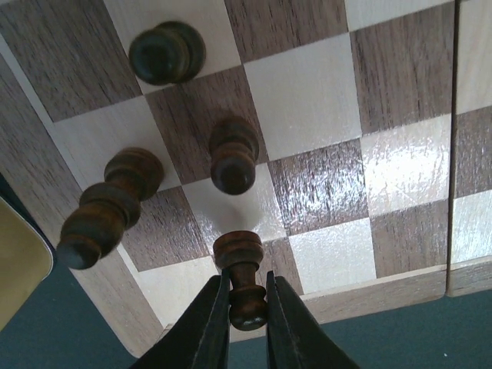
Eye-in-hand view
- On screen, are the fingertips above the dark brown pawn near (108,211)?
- No.
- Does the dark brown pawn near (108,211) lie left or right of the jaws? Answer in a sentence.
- To bring the tool in line with the dark brown pawn near (108,211), nudge it left.
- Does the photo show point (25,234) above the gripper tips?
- Yes.
